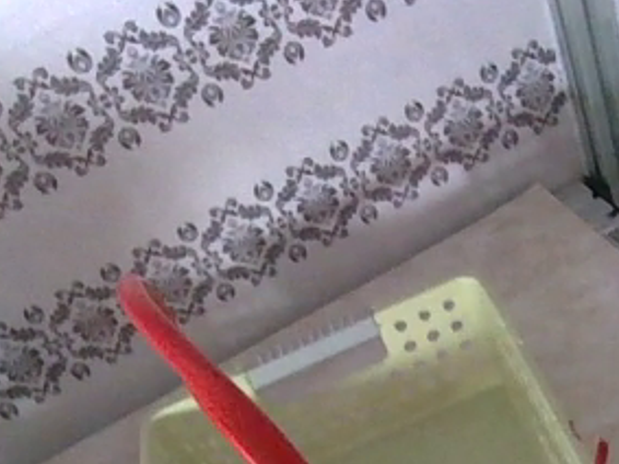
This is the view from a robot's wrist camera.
Question: Estimate the distance between the camera and the bin seen at column 425, row 327. Measure in centimetres. Number only.
Answer: 47.9

Question: Looking at this photo, what's the depth of point column 165, row 366, in centimetres? Number only.
Answer: 65.0

Question: What's the camera's distance to point column 322, row 125, in centimetres? Number only.
Answer: 60.4

Question: which one is more distant point column 364, row 329 or point column 110, row 211
Answer: point column 110, row 211

Question: Tell me the distance from the viewpoint to point column 44, row 294. Measure in centimetres. Number only.
Answer: 60.3

Question: what is distance of point column 171, row 213 to the camera
Measure in centimetres. Number only.
Answer: 60.3

